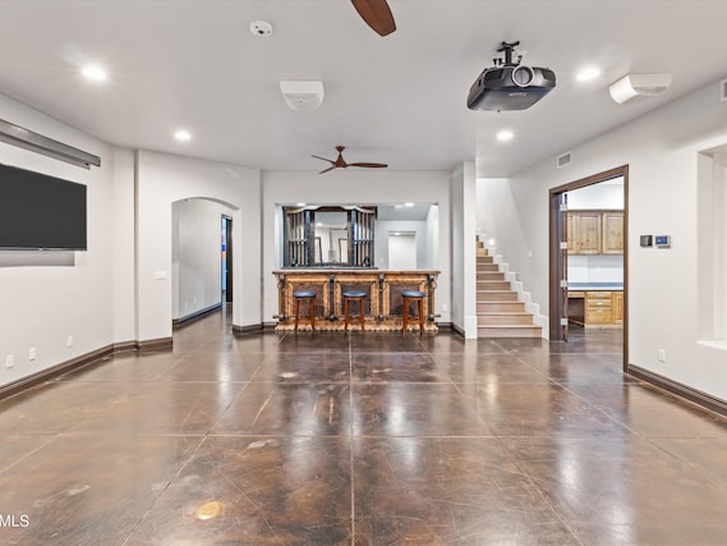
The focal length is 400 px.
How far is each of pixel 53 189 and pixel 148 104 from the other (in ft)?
4.92

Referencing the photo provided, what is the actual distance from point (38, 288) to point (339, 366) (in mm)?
3517

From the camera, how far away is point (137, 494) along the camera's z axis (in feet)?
7.44

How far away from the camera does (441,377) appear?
4.65 metres

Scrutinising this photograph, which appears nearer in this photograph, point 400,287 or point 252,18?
point 252,18

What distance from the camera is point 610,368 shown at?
5111 millimetres

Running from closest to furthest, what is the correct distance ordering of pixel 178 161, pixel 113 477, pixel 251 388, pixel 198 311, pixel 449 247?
1. pixel 113 477
2. pixel 251 388
3. pixel 178 161
4. pixel 449 247
5. pixel 198 311

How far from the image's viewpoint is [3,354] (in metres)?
3.78

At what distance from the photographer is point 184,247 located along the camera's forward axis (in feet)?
27.6

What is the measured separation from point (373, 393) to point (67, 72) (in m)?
4.04

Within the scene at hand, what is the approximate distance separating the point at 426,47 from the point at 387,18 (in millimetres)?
1103

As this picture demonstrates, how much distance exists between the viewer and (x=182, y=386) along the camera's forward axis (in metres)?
4.19

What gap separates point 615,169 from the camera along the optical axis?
202 inches

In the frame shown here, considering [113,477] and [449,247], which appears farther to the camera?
[449,247]

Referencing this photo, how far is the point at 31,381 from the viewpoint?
4114mm

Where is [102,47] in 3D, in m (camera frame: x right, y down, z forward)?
(-2.00, -1.72, 2.97)

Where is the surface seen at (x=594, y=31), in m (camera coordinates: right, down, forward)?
(1.65, -1.73, 2.93)

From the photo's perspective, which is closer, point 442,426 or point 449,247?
point 442,426

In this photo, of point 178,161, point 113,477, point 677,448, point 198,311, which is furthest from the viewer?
point 198,311

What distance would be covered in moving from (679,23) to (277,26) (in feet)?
9.08

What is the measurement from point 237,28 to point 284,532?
315 centimetres

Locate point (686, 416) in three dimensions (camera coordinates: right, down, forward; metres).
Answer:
(2.80, 1.24, 3.60)

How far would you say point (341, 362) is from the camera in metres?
5.27
